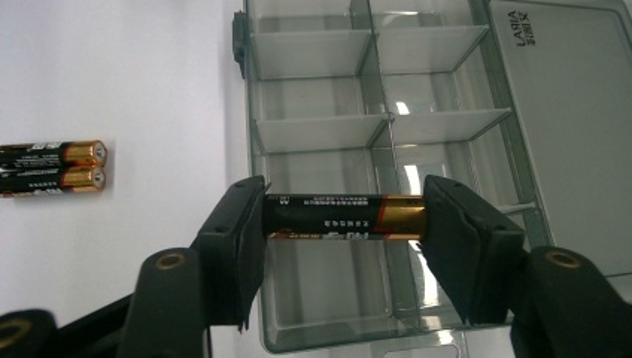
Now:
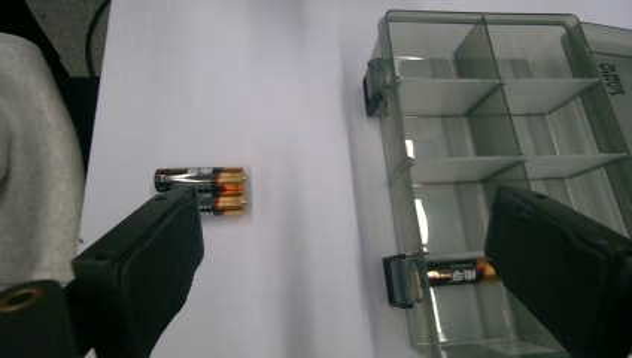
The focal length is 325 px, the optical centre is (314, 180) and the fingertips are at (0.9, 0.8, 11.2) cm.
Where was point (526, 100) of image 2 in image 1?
[424, 56]
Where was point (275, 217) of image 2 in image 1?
[136, 192]
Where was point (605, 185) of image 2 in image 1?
[499, 145]
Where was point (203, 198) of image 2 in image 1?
[44, 174]
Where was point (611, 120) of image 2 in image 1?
[501, 72]
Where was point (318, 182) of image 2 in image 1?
[187, 154]
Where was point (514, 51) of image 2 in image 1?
[424, 3]
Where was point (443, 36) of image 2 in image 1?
out of view
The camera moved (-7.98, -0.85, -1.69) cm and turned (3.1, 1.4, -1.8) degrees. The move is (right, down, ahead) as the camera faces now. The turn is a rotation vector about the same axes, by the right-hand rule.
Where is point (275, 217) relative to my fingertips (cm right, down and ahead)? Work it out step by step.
Same point in image 1: (136, 192)
Lens distortion: small
Without the rotation = (136, 192) rotated by (-3.1, -1.4, 1.8) degrees = (124, 204)
Shift in x = 124 - 275 = -151 px
Pixels from centre = 124 - 314 = -190 px
Depth = (focal length × move right - pixels from centre × move ahead) / shift = (325 × (-7.98) - (-190) × (-1.69)) / (-151) = (-2593.5 - 321.1) / (-151) = -2914.6 / (-151) = 19.3 cm
Right of the camera = (x - centre x) × depth / focal length = (275 - 314) × 19.3 / 325 = -2.3 cm
Down from the camera = (y - centre y) × depth / focal length = (217 - 180) × 19.3 / 325 = 2.2 cm
Offset = (right, down, depth) - fingertips = (-2.3, 2.2, 19.3) - (0.9, 0.8, 11.2) = (-3.2, 1.4, 8.1) cm
Would the fingertips close on that exact spot? no
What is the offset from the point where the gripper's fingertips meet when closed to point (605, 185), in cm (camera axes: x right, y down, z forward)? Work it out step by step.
Same point in image 1: (499, 145)
Lens distortion: small
Without the rotation = (499, 145) rotated by (-3.1, -1.4, 1.8) degrees = (489, 169)
Shift in x = 489 - 605 = -116 px
Pixels from centre = 489 - 314 = 175 px
Depth = (focal length × move right - pixels from centre × move ahead) / shift = (325 × (-7.98) - 175 × (-1.69)) / (-116) = (-2593.5 - (-295.75)) / (-116) = -2297.75 / (-116) = 19.8 cm
Right of the camera ≈ 18.0 cm
Down from the camera ≈ 0.3 cm
Offset = (right, down, depth) - fingertips = (18.0, 0.3, 19.8) - (0.9, 0.8, 11.2) = (17.1, -0.5, 8.6) cm
Would the fingertips close on that exact spot? no
